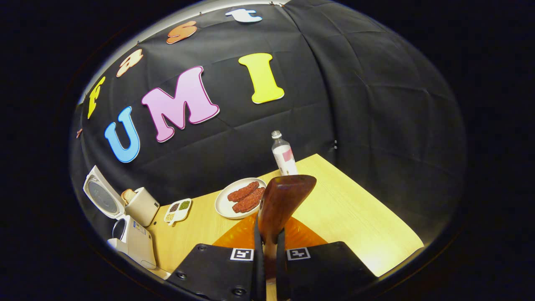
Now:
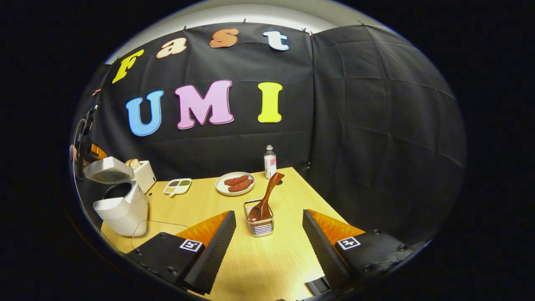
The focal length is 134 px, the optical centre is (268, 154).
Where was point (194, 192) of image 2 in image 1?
[195, 217]
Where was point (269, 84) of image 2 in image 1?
[253, 55]
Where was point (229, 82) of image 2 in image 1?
[199, 69]
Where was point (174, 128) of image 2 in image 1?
[155, 143]
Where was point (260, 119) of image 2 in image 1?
[255, 100]
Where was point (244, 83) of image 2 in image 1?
[219, 63]
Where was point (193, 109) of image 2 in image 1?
[167, 114]
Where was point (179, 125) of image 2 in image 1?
[159, 138]
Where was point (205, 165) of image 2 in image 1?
[206, 176]
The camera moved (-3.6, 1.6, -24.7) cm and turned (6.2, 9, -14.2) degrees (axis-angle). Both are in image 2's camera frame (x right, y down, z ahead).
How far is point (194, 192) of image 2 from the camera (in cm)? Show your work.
Same point in image 1: (195, 217)
Lens distortion: too large to triangulate
Estimated depth: about 57.3 cm
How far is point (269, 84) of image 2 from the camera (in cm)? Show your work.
Same point in image 1: (253, 55)
Lens distortion: too large to triangulate
Estimated depth: about 80.2 cm
